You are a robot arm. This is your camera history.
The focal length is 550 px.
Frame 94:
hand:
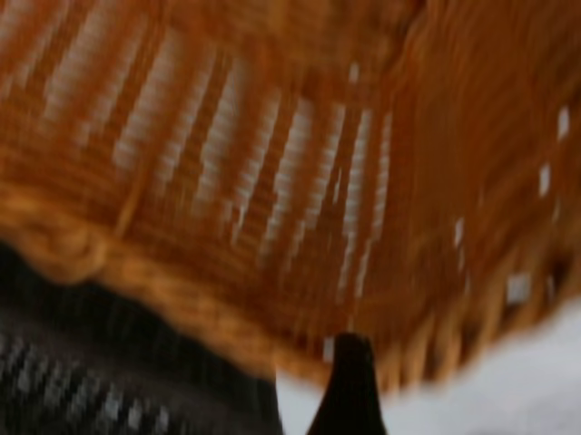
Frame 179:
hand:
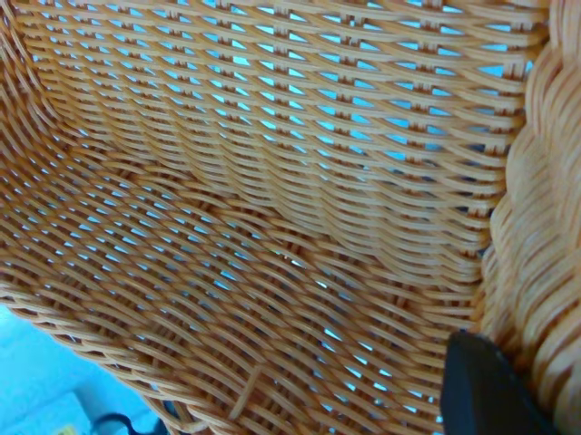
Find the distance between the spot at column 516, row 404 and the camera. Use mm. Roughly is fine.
94
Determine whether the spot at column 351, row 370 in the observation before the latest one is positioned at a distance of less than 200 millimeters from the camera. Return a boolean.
True
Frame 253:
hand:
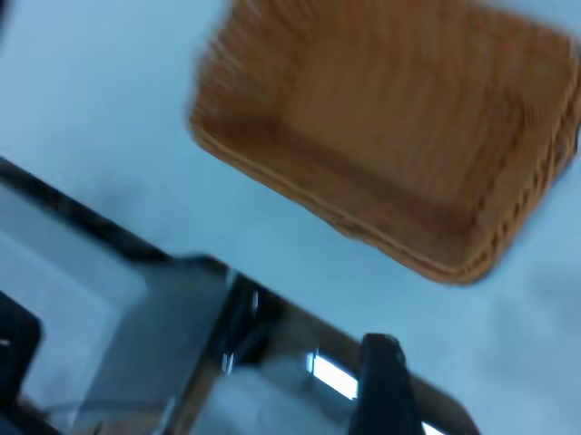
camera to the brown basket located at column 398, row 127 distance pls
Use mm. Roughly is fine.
574
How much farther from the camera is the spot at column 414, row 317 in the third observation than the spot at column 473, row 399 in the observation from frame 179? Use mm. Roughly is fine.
469
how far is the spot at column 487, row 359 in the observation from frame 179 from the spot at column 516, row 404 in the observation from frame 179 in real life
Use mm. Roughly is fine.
14
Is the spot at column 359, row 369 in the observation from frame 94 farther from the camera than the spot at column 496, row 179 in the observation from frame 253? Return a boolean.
False
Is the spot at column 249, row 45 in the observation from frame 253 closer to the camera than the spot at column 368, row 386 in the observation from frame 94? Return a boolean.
False
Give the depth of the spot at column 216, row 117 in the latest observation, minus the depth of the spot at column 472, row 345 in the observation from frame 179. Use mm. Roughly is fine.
455
